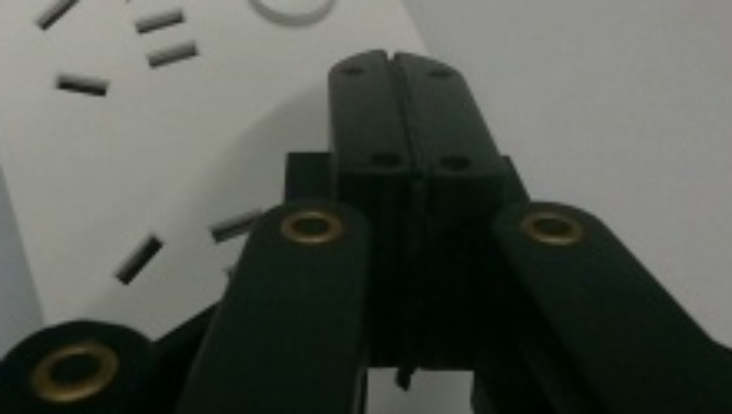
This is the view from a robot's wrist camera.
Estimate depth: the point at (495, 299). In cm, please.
~7.8 centimeters
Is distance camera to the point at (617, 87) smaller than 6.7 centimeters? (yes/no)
No
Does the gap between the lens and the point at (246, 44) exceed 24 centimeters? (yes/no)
No
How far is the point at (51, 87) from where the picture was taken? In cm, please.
~10.5 centimeters
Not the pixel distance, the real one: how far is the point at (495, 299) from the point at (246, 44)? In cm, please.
~6.0 centimeters
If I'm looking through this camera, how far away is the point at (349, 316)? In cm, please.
~6.5 centimeters
